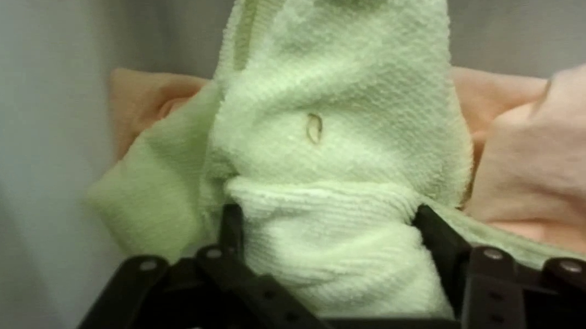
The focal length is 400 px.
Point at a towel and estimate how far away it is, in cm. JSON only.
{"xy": [337, 254], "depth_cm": 13.4}
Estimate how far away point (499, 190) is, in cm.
14.7
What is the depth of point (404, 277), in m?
0.127
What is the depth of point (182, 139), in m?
0.166
